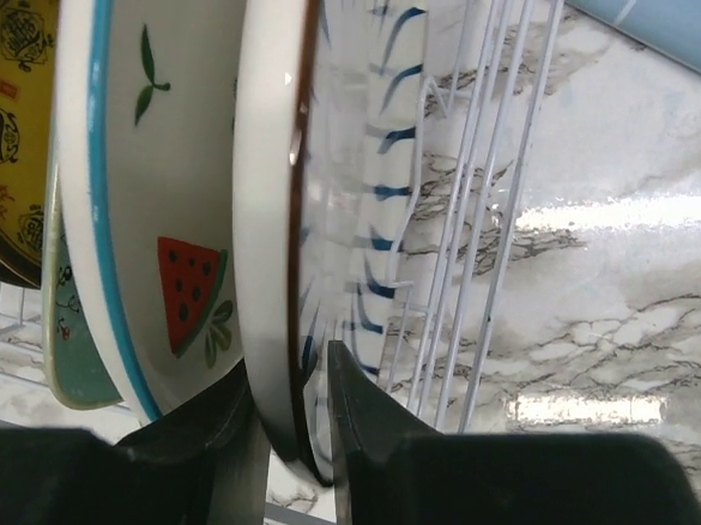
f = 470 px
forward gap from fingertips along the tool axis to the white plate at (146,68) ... 1 centimetre
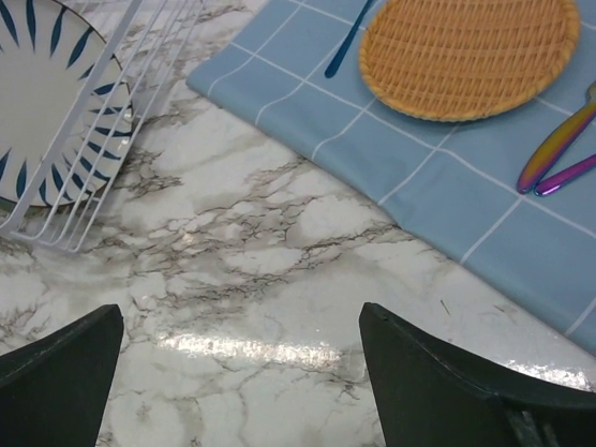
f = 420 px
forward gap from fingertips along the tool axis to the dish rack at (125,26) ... 37 centimetres
